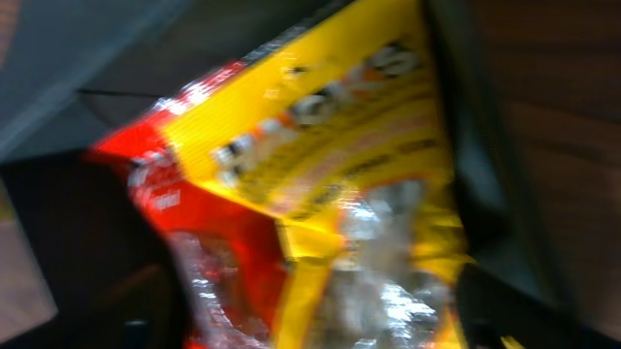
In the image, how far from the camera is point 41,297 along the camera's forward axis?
0.314 metres

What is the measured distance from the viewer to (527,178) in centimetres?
12.9

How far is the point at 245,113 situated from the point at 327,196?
4.5 cm

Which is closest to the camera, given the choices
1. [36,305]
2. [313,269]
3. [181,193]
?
[313,269]

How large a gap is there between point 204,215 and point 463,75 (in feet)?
0.421

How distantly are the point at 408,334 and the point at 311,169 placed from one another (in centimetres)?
6.8

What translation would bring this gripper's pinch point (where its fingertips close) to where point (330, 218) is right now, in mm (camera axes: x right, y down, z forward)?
(9, -18, 25)

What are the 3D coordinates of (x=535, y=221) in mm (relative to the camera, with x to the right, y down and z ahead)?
(95, 20, 131)

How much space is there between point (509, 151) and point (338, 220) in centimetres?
7.7

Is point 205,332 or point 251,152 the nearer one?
point 251,152

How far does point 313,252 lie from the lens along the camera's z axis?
128 millimetres

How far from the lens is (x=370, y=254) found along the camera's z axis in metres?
0.115

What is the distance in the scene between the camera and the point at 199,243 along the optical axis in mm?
144

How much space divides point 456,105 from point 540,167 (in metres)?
0.042

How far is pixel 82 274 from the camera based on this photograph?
0.495ft

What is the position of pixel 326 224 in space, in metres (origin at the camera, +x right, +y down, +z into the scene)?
(0.007, 0.020, 0.121)

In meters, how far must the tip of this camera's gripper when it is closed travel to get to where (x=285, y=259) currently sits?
0.059

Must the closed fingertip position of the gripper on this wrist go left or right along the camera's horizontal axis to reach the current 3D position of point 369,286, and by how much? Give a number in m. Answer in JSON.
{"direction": "right", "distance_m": 0.023}

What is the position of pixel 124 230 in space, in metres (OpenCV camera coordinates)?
(-0.099, 0.031, 0.169)

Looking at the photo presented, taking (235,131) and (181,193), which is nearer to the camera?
(235,131)

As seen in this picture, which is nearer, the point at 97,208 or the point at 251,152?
the point at 251,152

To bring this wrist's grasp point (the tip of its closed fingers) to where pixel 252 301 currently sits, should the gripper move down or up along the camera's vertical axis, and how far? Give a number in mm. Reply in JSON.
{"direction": "down", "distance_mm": 24}

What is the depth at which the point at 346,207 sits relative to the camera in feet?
0.383

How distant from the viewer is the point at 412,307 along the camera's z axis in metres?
0.109

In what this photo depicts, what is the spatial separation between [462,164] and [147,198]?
0.145 metres

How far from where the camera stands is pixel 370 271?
114 mm

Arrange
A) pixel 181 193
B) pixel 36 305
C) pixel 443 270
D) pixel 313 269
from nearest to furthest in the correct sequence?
pixel 443 270, pixel 313 269, pixel 181 193, pixel 36 305
